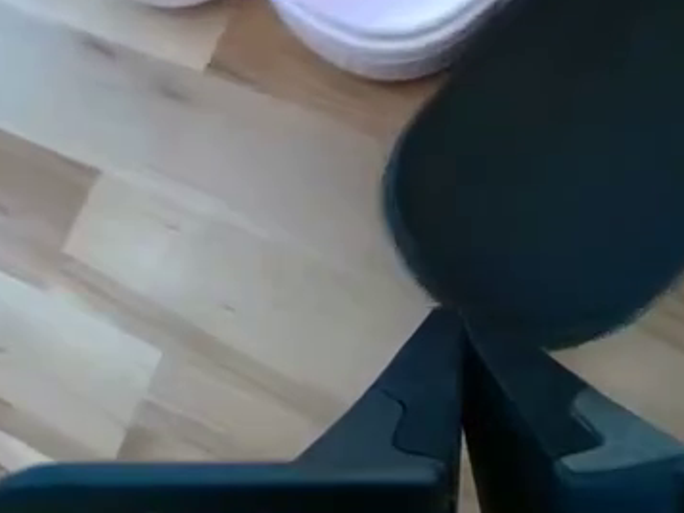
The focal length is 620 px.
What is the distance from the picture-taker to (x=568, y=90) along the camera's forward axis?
6.70 inches

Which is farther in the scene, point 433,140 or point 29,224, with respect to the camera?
point 29,224

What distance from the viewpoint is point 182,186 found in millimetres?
214

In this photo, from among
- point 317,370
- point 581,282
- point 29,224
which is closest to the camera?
point 581,282

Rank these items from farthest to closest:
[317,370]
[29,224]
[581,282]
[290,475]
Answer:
[29,224] > [317,370] > [581,282] > [290,475]

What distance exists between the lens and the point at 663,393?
0.162m

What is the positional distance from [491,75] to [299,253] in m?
0.080

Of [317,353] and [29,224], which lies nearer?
[317,353]

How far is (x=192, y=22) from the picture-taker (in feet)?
0.738

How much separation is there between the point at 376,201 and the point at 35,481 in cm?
16.3

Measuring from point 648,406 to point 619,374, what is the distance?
1.1 cm

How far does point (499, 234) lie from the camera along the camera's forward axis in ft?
0.565

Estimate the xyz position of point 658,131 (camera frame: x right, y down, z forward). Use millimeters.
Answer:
(88, -35, 162)

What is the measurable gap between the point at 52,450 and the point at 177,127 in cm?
11.2

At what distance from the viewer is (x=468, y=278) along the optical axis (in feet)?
0.570

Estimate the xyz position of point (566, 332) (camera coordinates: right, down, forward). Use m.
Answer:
(0.061, 0.021, 0.164)

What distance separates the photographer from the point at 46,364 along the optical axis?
0.215 meters

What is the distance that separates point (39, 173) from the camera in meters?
0.230

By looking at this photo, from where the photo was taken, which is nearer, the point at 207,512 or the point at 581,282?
the point at 207,512

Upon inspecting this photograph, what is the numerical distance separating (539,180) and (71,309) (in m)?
0.157

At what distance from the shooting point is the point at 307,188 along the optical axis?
7.95 inches

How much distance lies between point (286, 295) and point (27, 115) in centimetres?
12.3

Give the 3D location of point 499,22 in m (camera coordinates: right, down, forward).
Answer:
(0.047, -0.070, 0.177)
